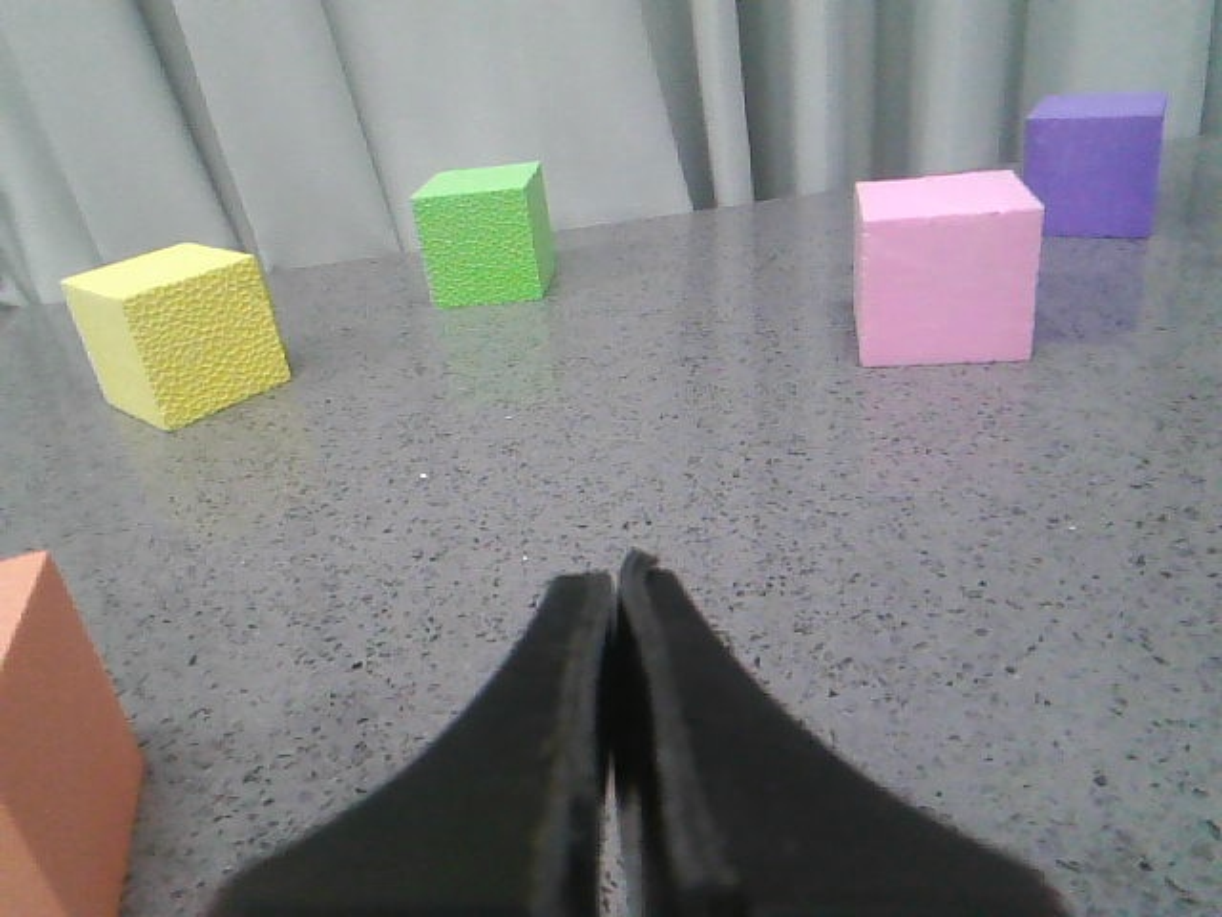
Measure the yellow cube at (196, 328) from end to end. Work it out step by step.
True span ~ 8.3 cm
Opposite edges: (92, 363), (269, 304)
Span in the image = sqrt((269 - 92)**2 + (363 - 304)**2) = 187 px
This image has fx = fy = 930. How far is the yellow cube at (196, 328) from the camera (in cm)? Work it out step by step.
Depth = focal length * true span / span in the image = 930 * 8.3 / 187 = 41.3 cm
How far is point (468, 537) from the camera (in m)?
0.295
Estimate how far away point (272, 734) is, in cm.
22.8
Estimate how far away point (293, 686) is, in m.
0.242
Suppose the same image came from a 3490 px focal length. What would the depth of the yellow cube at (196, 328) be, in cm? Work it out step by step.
Depth = focal length * true span / span in the image = 3490 * 8.3 / 187 = 154.9 cm
